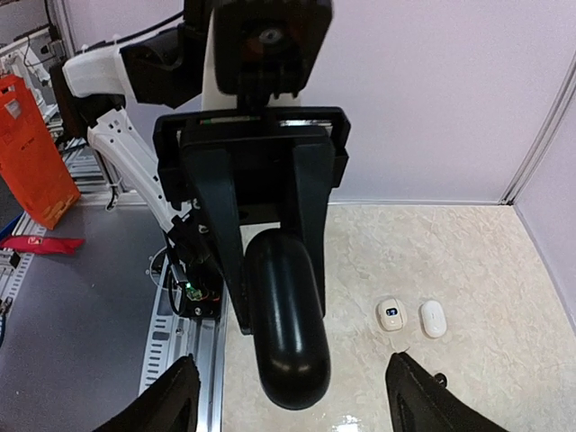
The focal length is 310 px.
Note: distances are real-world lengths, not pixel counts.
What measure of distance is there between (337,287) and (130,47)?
45.8 cm

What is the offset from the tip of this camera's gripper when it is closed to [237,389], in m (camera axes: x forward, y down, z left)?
(0.296, 0.198, 0.076)

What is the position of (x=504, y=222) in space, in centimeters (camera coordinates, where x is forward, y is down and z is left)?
(62.8, 2.0, -52.9)

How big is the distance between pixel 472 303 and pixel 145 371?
57.5cm

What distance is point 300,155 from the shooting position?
0.132 m

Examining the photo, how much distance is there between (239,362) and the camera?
1.372ft

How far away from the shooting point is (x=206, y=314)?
1.502 ft

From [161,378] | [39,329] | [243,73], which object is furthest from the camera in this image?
[39,329]

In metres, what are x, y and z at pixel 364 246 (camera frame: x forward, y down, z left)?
(0.574, 0.060, -0.145)

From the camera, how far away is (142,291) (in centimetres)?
48.7

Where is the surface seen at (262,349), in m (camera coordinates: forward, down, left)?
(0.087, 0.041, 0.008)

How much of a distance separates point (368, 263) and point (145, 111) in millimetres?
503

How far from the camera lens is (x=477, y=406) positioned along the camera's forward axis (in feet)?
1.177

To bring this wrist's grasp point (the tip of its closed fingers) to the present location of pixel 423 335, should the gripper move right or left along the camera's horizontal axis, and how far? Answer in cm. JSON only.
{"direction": "right", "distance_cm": 22.1}

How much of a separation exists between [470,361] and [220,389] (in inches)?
15.92

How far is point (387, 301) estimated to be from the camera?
0.475 m

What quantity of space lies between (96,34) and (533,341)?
972 mm

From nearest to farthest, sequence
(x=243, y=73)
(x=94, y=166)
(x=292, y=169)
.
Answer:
(x=243, y=73) < (x=292, y=169) < (x=94, y=166)

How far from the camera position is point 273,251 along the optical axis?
10.3 cm

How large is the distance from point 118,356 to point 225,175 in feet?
1.458

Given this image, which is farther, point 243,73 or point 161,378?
point 243,73

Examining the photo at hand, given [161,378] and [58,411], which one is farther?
[58,411]

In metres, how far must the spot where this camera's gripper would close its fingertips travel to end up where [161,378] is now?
0.043

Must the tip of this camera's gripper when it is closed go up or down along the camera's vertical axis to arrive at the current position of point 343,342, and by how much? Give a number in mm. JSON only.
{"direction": "down", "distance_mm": 146}

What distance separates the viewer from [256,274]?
0.329 feet

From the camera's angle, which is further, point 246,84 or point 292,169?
point 292,169

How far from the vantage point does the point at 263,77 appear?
102 millimetres
